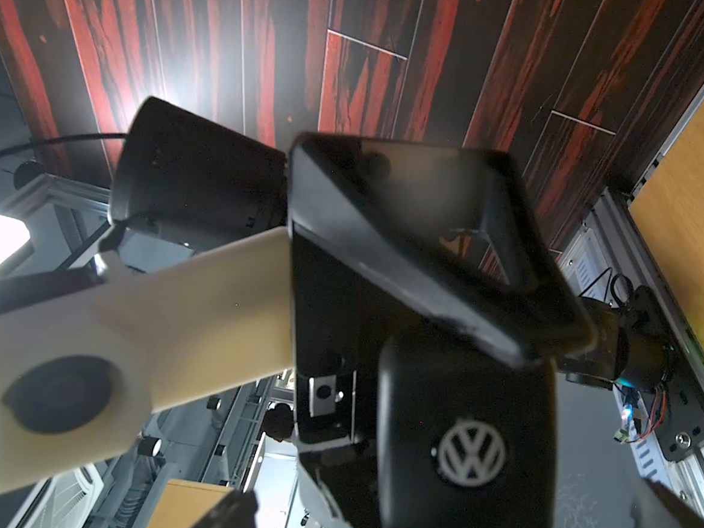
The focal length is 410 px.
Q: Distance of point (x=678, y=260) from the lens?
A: The depth is 42.7 cm.
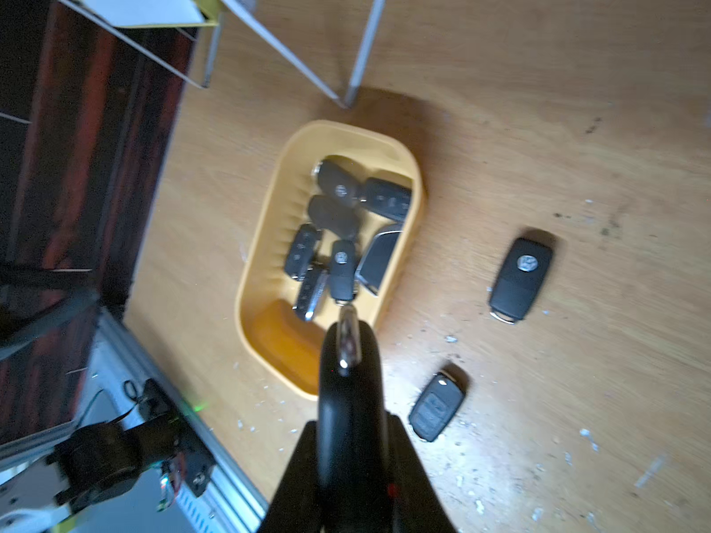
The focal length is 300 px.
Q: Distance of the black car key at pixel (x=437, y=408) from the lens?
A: The depth is 28.2 cm.
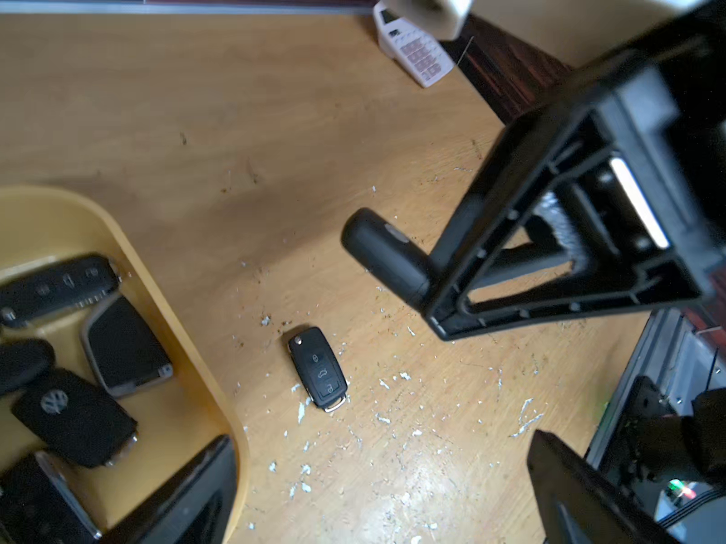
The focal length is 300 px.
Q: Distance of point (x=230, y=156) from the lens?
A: The depth is 34.1 cm.
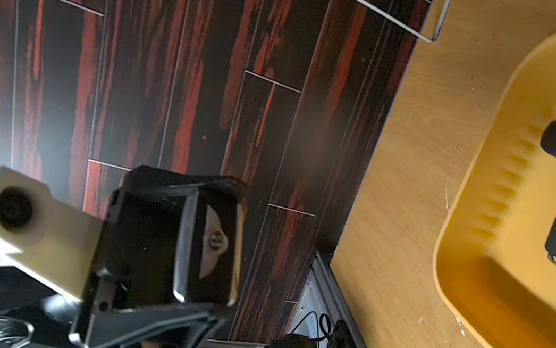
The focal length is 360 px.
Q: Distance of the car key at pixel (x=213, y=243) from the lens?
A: The depth is 20.1 cm.
